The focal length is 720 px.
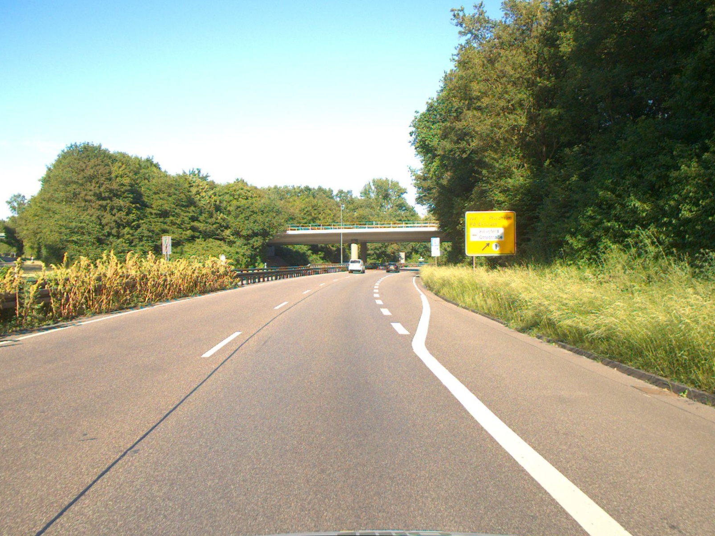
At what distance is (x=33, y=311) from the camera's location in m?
15.2

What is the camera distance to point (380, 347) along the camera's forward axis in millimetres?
12294

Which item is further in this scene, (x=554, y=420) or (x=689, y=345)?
(x=689, y=345)

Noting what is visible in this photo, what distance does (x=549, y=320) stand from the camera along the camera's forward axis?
16.0 meters

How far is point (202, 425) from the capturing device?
6360 mm

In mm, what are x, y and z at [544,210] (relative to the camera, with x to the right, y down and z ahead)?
(8558, -2526, 33025)

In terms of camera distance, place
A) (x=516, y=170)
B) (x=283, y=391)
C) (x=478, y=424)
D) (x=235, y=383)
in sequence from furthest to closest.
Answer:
(x=516, y=170), (x=235, y=383), (x=283, y=391), (x=478, y=424)

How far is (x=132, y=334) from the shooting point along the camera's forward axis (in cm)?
1284

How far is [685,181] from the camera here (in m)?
19.2

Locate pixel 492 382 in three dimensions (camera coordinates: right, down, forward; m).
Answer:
(1.69, 1.37, 9.06)

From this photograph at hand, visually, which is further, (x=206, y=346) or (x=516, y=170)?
(x=516, y=170)

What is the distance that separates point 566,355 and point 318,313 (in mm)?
8291

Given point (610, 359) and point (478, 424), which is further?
point (610, 359)

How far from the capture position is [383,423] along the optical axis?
6.58 meters

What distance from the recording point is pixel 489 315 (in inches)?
798

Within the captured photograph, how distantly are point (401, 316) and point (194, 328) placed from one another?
666 cm

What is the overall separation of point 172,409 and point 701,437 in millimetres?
4891

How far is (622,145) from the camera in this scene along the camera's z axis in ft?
86.5

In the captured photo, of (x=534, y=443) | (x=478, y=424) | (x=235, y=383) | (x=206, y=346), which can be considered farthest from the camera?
(x=206, y=346)

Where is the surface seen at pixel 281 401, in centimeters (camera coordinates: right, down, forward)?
(-80, 133, 754)

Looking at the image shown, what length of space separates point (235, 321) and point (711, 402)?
400 inches

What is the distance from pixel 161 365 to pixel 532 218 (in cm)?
3016

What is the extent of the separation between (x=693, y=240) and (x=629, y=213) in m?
4.15
